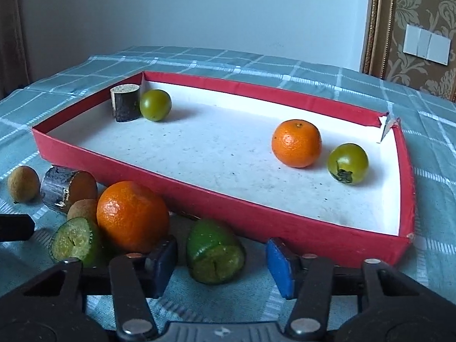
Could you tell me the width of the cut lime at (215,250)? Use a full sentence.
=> The cut lime at (215,250) measures 3.0cm across.
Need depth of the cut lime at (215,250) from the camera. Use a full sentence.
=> The cut lime at (215,250) lies at roughly 13.9cm from the camera.
